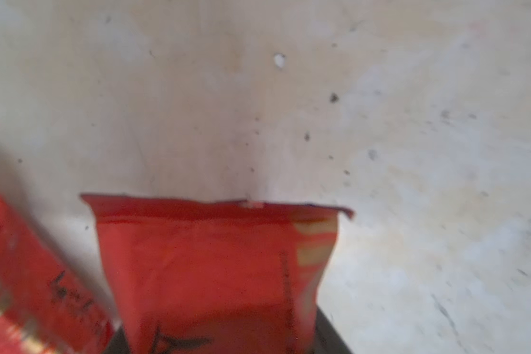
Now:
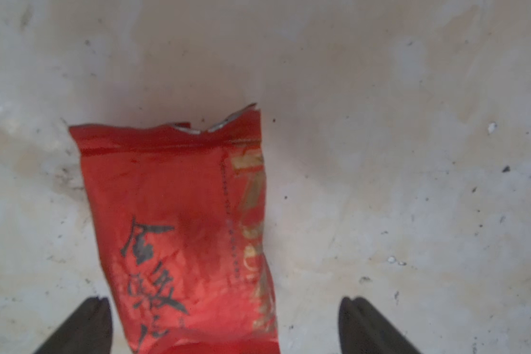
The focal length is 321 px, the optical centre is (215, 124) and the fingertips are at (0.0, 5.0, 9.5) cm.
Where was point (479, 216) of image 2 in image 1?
[336, 163]
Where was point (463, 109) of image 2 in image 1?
[227, 56]
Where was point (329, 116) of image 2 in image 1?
[74, 130]
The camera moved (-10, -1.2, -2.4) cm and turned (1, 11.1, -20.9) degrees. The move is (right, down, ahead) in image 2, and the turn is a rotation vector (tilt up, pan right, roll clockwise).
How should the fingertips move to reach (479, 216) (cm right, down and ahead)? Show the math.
Same point in image 1: (336, 163)
Lens distortion: small
Without the rotation = (336, 163) rotated by (-1, -11.1, 20.9) degrees = (249, 195)
Shift in x = 249 − 479 = -230 px
Pixels from centre = 249 − 215 = 34 px
Depth = (focal length × move right − pixels from centre × move ahead) / shift = (321 × (-10) − 34 × (-2.4)) / (-230) = (-3210 − (-81.6)) / (-230) = -3128.4 / (-230) = 13.6 cm
Right of the camera ≈ 11.2 cm
Down from the camera ≈ 3.6 cm
From the fingertips = (right, down, depth) − fingertips = (11.2, 3.6, 13.6) − (0.0, 5.0, 9.5) = (11.2, -1.4, 4.1) cm
Is that point where the fingertips would close? no
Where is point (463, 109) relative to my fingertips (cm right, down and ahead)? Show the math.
Same point in image 1: (227, 56)
Lens distortion: small
Without the rotation = (227, 56) rotated by (-1, -11.1, 20.9) degrees = (189, 59)
Shift in x = 189 − 463 = -274 px
Pixels from centre = 189 − 215 = -26 px
Depth = (focal length × move right − pixels from centre × move ahead) / shift = (321 × (-10) − (-26) × (-2.4)) / (-274) = (-3210 − 62.4) / (-274) = -3272.4 / (-274) = 11.9 cm
Right of the camera = (x − centre x) × depth / focal length = (463 − 215) × 11.9 / 321 = 9.2 cm
Down from the camera = (y − centre y) × depth / focal length = (109 − 124) × 11.9 / 321 = -0.6 cm
From the fingertips = (right, down, depth) − fingertips = (9.2, -0.6, 11.9) − (0.0, 5.0, 9.5) = (9.2, -5.6, 2.4) cm
Is that point where the fingertips would close? no
